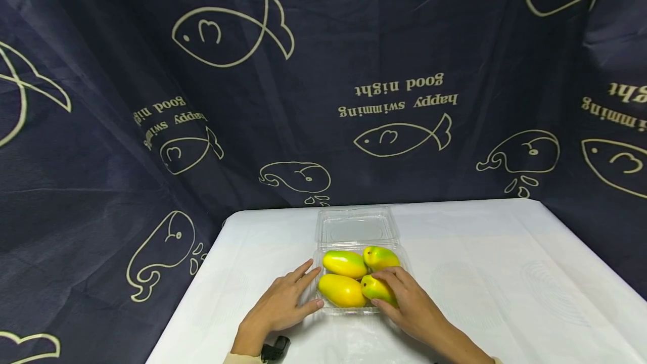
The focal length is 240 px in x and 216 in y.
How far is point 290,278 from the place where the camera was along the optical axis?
512 mm

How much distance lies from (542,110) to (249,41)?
662 mm

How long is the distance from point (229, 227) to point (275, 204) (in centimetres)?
17.1

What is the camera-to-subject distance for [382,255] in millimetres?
517

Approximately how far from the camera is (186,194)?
66.0cm

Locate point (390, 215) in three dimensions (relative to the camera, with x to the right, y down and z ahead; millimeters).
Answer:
(208, 115, 727)

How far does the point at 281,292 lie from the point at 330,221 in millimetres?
315

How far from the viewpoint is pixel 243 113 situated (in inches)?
22.27

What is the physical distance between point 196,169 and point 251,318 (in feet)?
1.674

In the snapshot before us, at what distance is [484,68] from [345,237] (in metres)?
0.549

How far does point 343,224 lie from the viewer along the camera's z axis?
728 mm

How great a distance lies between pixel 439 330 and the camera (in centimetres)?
37.1

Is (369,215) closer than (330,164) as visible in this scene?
No

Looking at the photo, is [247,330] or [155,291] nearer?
[247,330]

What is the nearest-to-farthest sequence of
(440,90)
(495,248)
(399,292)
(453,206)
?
1. (399,292)
2. (440,90)
3. (495,248)
4. (453,206)

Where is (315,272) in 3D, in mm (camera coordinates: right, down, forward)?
(-18, 224, 528)

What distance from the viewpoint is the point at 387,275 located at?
17.40 inches

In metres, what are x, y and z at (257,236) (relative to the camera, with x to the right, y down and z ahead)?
(-0.203, 0.184, 0.729)

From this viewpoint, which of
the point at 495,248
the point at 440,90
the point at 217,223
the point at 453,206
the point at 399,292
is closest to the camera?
the point at 399,292

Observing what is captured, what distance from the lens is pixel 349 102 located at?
20.02 inches

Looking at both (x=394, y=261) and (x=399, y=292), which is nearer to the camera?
(x=399, y=292)

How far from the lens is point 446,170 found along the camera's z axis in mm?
651

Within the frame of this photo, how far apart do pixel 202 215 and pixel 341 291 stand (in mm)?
498
